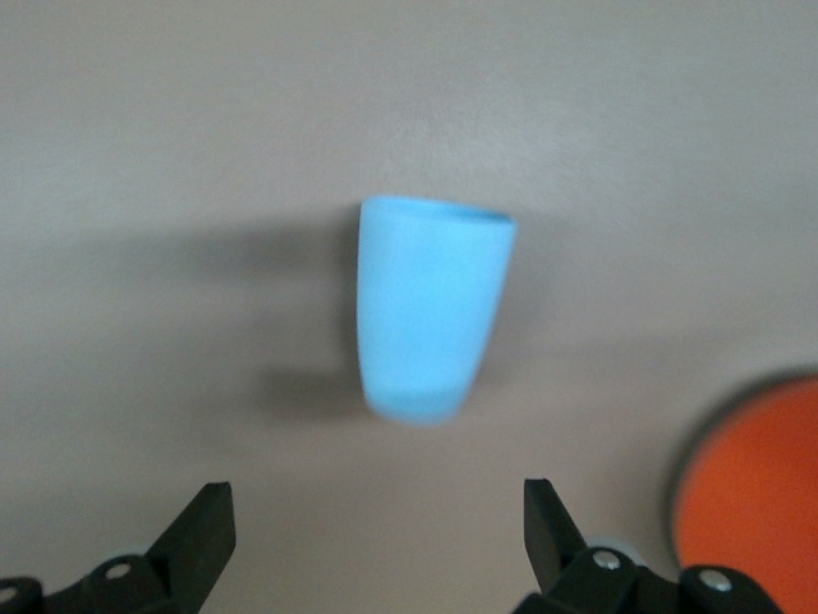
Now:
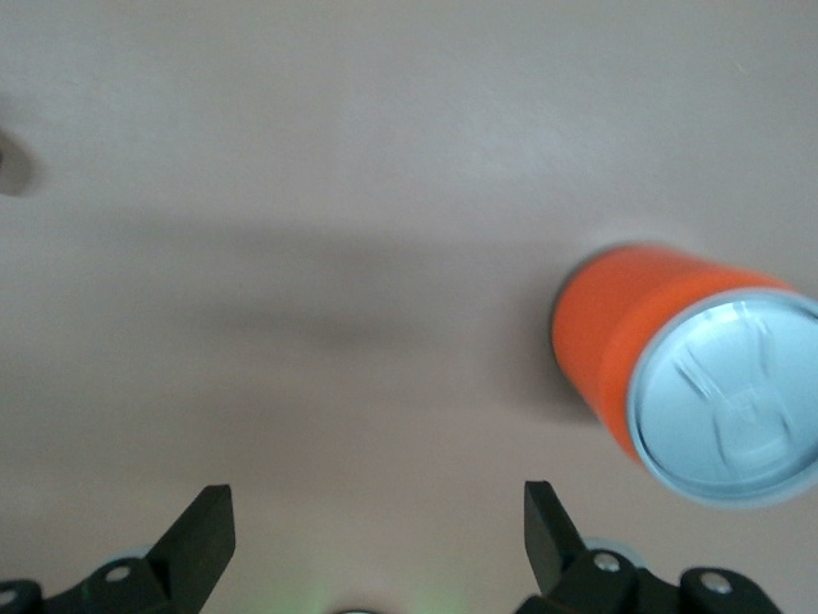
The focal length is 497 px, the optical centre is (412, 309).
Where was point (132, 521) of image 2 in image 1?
out of view
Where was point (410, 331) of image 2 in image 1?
[426, 580]
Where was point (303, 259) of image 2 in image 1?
hidden
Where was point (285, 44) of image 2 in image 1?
[113, 153]
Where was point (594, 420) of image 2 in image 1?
out of view
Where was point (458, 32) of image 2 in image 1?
[416, 79]
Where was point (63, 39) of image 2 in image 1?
out of view
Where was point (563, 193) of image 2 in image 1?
[648, 319]
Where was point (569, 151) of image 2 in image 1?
[648, 248]
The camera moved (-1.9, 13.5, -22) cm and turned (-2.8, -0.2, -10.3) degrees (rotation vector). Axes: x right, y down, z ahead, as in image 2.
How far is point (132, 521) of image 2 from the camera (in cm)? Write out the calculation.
Match in image 1: out of view, so can't triangulate
Estimated depth ~ 62.9 cm
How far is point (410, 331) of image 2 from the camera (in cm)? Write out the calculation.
Match in image 1: (426, 580)
Lens distortion: small
Corrected for the turn = (426, 580) rotated by (2.8, 0.2, 10.3) degrees = (382, 548)
Parallax in y = 548 - 331 = 217 px
Pixels from centre = 548 - 309 = 239 px
Depth = (focal length * move down - pixels from centre * move ahead) / parallax = (497 * 13.5 - 239 * (-22)) / 217 = (6709.5 - (-5258)) / 217 = 11967.5 / 217 = 55.1 cm
